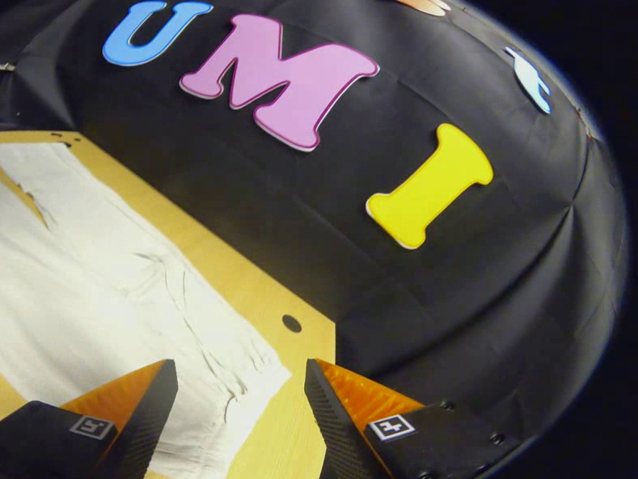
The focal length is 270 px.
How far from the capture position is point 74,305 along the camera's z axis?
196mm

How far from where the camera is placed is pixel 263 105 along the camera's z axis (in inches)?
17.93

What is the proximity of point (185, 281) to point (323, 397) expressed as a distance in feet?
1.244

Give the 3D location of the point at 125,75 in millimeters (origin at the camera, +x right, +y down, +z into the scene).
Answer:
(-448, -516, 405)

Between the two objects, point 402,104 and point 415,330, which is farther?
point 415,330

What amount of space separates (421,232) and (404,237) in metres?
0.044

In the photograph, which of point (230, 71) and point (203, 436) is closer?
point (203, 436)

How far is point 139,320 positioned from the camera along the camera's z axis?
10.44 inches

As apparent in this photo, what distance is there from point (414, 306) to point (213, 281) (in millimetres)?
514

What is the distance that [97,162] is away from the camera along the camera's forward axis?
46.4cm

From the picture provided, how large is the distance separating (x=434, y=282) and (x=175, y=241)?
0.634 meters

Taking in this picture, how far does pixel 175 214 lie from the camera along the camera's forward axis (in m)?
0.565

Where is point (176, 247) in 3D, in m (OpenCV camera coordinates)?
(-0.277, 0.017, 0.451)

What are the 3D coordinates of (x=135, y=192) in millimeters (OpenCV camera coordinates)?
(-431, -138, 499)

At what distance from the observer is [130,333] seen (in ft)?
0.782

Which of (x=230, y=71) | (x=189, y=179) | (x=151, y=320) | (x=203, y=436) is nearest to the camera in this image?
(x=203, y=436)

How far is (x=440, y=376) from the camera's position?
1.859 ft

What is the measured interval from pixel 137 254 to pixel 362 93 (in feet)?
1.812

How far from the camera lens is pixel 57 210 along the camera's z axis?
0.264 metres

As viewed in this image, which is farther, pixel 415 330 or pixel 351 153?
pixel 415 330

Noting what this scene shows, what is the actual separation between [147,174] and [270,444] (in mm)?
722

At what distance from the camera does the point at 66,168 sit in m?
0.338

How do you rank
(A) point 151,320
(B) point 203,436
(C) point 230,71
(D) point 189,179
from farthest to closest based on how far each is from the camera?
(D) point 189,179 → (C) point 230,71 → (A) point 151,320 → (B) point 203,436
